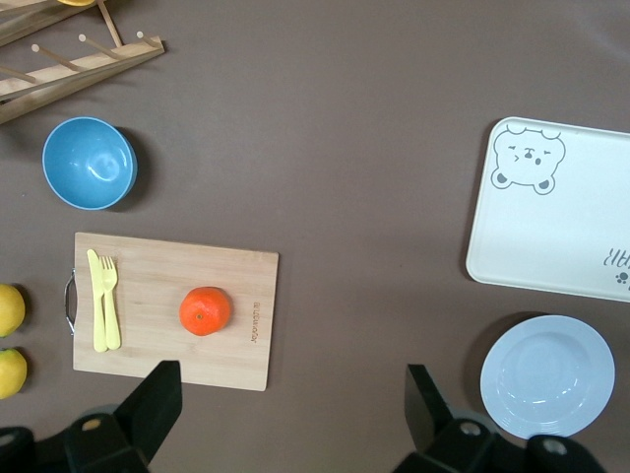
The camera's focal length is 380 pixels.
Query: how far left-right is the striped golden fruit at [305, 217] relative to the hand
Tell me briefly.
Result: No striped golden fruit in view, so I can't say.
